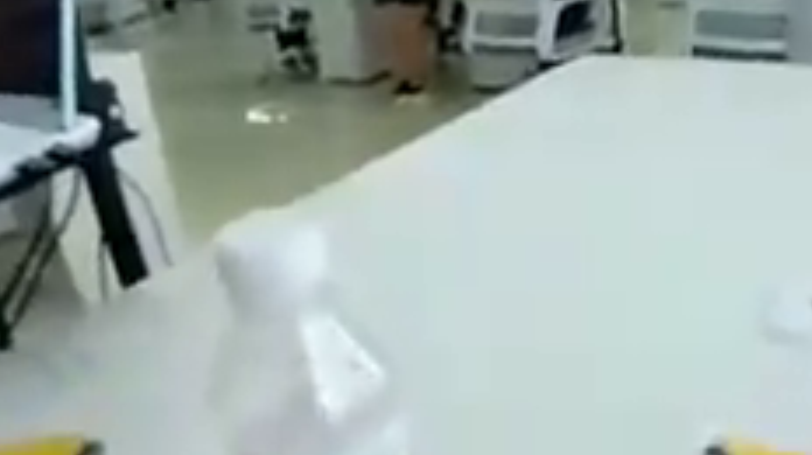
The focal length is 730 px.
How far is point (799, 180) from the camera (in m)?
0.557
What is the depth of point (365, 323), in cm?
48.0
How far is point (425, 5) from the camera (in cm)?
363.9
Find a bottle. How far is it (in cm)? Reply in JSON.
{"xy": [299, 386], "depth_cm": 20.3}
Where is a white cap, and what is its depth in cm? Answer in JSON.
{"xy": [274, 253], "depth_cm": 20.0}
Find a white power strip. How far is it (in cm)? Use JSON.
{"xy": [803, 313], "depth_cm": 38.7}
